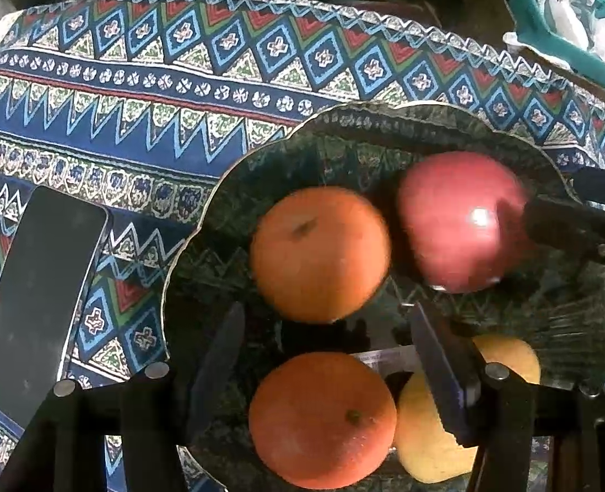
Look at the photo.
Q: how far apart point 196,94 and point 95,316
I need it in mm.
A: 158
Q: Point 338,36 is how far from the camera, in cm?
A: 20.8
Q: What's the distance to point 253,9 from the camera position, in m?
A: 0.204
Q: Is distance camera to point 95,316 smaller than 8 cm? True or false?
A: False.
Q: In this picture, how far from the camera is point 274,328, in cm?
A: 18.2
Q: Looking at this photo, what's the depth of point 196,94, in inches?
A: 8.0
